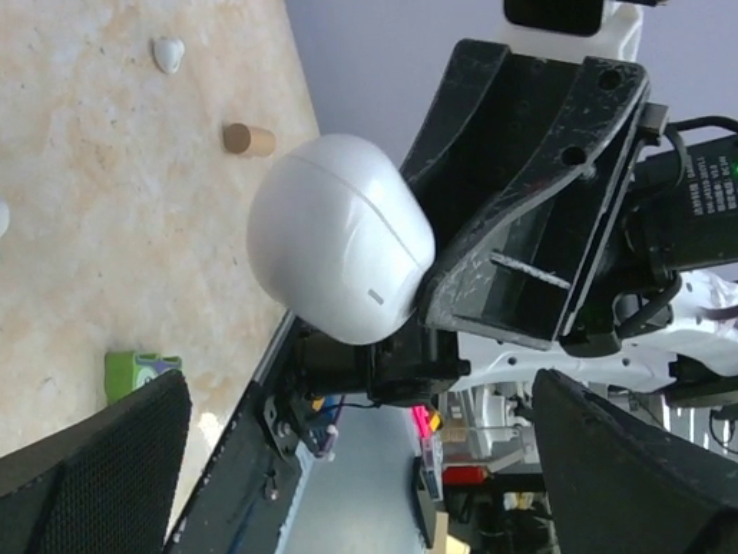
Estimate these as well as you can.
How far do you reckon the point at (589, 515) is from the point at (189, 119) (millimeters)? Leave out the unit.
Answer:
411
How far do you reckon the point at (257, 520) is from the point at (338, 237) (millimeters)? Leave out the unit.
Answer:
403
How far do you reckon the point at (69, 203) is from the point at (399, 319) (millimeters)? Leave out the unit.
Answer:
243
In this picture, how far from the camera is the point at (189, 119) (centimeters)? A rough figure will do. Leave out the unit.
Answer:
45
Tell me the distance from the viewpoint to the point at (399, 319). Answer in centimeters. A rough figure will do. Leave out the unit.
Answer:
15
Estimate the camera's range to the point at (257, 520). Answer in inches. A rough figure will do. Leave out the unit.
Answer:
18
